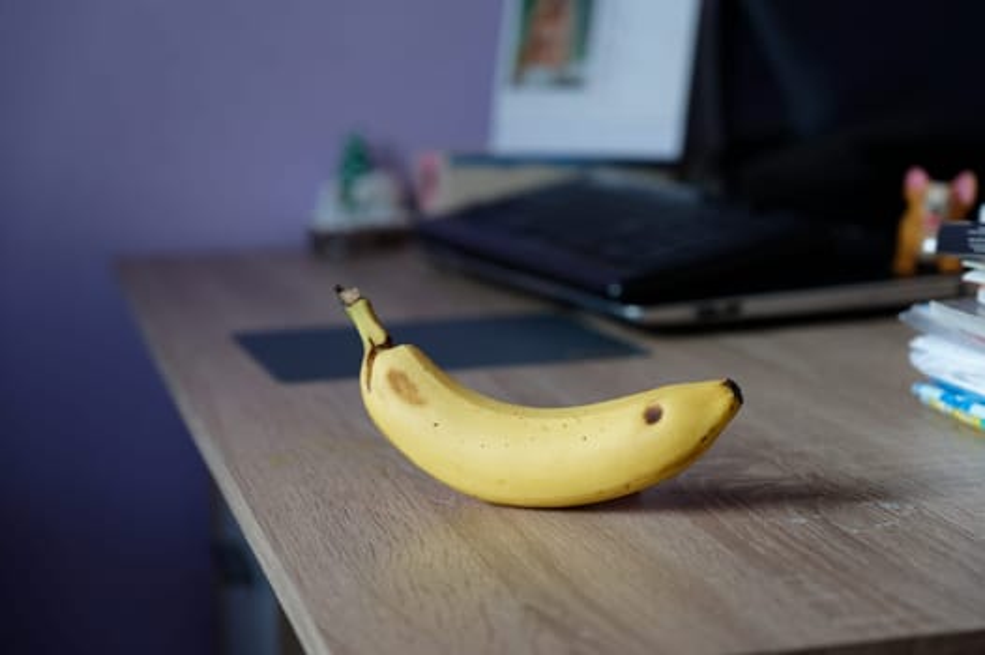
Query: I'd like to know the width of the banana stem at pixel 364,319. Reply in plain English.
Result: The true width of the banana stem at pixel 364,319 is 1.0 centimeters.
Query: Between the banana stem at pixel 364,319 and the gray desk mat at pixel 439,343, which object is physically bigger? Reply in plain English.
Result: If the gray desk mat at pixel 439,343 and the banana stem at pixel 364,319 were placed side by side, the bigger would be the gray desk mat.
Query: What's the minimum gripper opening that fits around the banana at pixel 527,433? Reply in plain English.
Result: The banana at pixel 527,433 is roughly 4.2 centimeters across.
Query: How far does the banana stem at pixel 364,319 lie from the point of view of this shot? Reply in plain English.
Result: In camera coordinates, the banana stem at pixel 364,319 has a depth of 94.7 centimeters.
